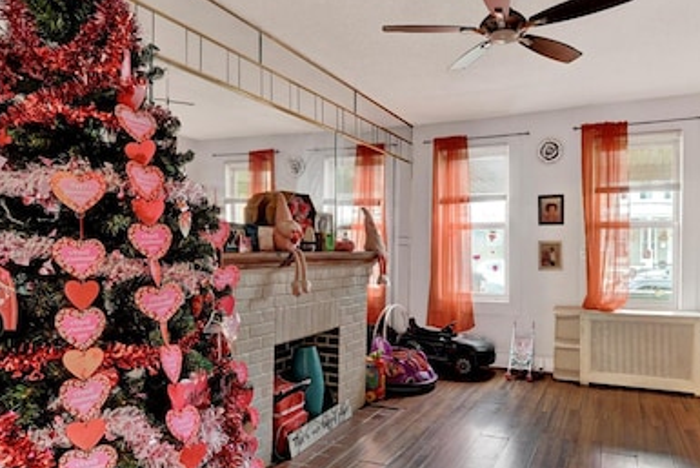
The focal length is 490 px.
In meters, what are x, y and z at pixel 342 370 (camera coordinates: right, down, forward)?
(-0.03, 1.05, 3.78)

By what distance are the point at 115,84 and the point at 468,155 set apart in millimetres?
4508

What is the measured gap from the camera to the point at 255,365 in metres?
2.90

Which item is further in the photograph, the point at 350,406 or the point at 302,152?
the point at 302,152

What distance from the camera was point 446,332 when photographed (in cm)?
492

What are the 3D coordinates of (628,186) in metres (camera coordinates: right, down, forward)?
(2.67, -0.45, 4.37)

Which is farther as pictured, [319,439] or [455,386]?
[455,386]

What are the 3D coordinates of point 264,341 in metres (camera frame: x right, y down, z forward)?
(-0.48, 0.63, 2.98)

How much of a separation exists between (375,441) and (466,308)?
2332 millimetres

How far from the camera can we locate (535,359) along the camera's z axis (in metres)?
4.86

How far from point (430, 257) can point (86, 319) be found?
15.3ft

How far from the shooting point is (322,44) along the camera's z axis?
3.56 meters

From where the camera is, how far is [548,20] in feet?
7.76

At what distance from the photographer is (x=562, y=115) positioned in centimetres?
484

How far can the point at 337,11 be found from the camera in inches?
120

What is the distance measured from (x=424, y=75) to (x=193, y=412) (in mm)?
3483

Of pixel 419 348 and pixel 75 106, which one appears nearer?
pixel 75 106

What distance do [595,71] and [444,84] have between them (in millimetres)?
1243

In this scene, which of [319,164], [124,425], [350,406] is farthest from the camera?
[319,164]

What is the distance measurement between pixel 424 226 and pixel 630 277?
2252 mm

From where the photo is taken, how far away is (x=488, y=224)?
5.27m

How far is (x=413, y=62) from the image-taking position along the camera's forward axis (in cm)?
379

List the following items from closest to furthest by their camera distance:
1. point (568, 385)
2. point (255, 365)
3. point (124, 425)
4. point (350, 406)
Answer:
1. point (124, 425)
2. point (255, 365)
3. point (350, 406)
4. point (568, 385)
